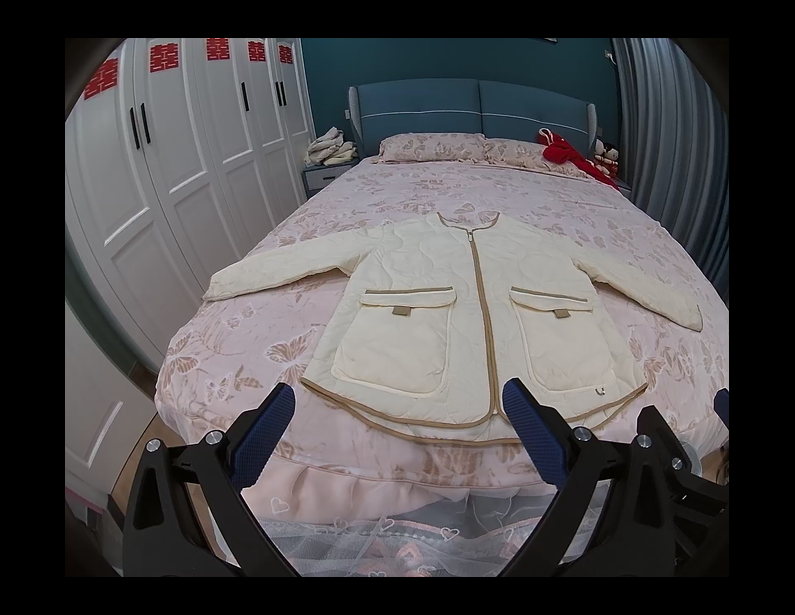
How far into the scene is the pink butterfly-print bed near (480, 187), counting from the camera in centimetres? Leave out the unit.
93.7
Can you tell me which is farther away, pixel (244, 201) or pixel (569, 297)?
pixel (244, 201)
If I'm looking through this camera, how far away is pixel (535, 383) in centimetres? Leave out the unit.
27.1
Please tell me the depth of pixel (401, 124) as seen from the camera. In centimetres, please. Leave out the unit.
149.4
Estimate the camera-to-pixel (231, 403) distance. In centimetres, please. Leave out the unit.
31.6
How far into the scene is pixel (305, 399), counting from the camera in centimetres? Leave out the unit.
32.4
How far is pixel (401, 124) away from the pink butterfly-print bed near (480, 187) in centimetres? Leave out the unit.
103.4
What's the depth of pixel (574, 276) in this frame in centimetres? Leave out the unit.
42.4
